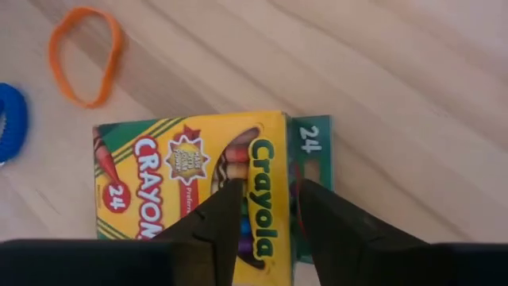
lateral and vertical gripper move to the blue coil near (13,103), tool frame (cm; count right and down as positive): -17.2, -2.1
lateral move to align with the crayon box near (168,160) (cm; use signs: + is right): -4.7
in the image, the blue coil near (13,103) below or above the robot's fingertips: above
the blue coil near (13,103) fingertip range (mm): 188
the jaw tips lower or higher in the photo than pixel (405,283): higher
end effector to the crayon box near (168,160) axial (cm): 0.7
